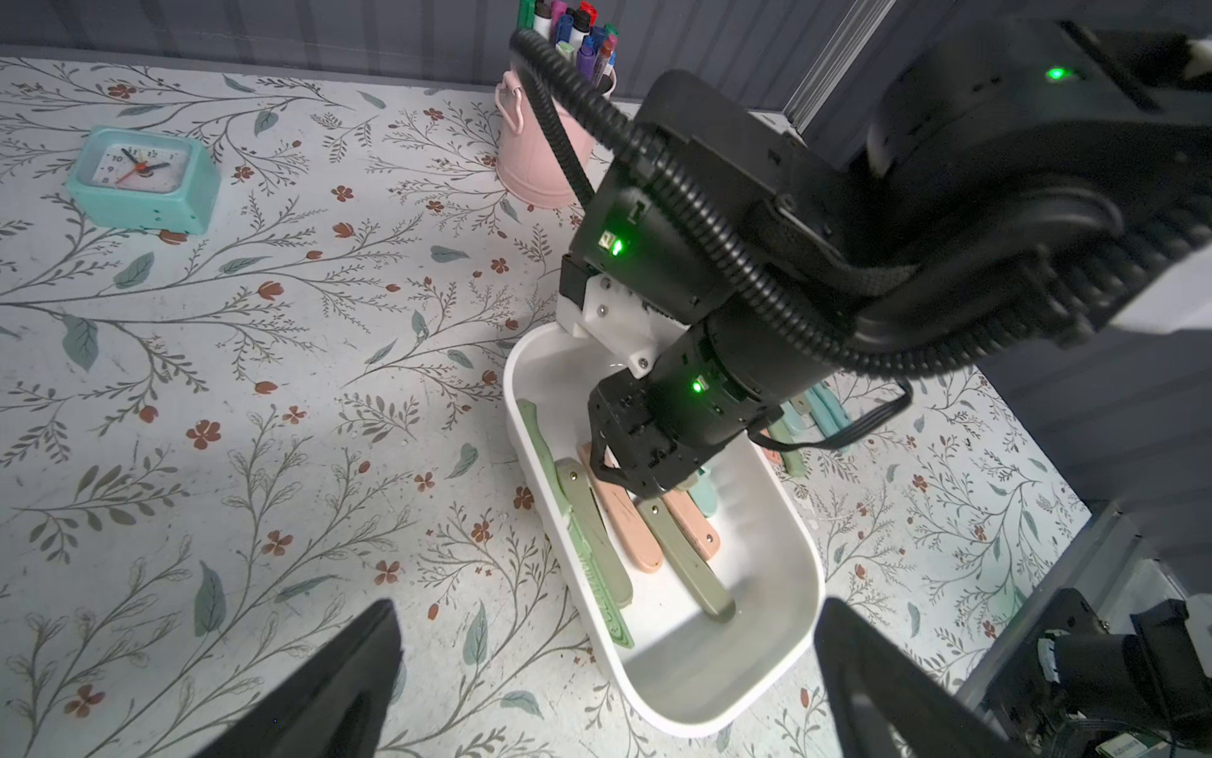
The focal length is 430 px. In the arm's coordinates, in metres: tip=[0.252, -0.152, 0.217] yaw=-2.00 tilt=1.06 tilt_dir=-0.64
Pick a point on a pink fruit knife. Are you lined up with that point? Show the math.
Pink fruit knife: pixel (626, 524)
Where the gripper would land if it went straight down: (490, 646)
Gap right in the picture ≈ 0.086 m
Gap up in the picture ≈ 0.072 m
Picture right, in the arm's axes = (cos(yaw), sin(yaw)) = (cos(-2.00), sin(-2.00)) = (-0.416, -0.909)
Picture up, in the arm's axes = (-sin(yaw), cos(yaw)) = (0.909, -0.416)
Move = gap right · picture right + gap up · picture up = 0.086 · (-0.416, -0.909) + 0.072 · (0.909, -0.416) = (0.030, -0.108) m
Goal = tip + move = (0.252, -0.152) + (0.030, -0.108) = (0.282, -0.260) m
Length of the move = √(0.030² + (-0.108)²) = 0.112 m
Lined up (within 0.02 m)? 0.112 ≥ 0.02, so no
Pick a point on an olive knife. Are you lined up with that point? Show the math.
Olive knife: pixel (578, 489)
Where the gripper would land if it went straight down: (490, 646)
Gap right in the picture ≈ 0.049 m
Gap up in the picture ≈ 0.093 m
Picture right, in the arm's axes = (cos(yaw), sin(yaw)) = (cos(-2.00), sin(-2.00)) = (-0.416, -0.909)
Picture up, in the arm's axes = (-sin(yaw), cos(yaw)) = (0.909, -0.416)
Move = gap right · picture right + gap up · picture up = 0.049 · (-0.416, -0.909) + 0.093 · (0.909, -0.416) = (0.064, -0.083) m
Goal = tip + move = (0.252, -0.152) + (0.064, -0.083) = (0.316, -0.235) m
Length of the move = √(0.064² + (-0.083)²) = 0.105 m
Lined up (within 0.02 m)? 0.105 ≥ 0.02, so no
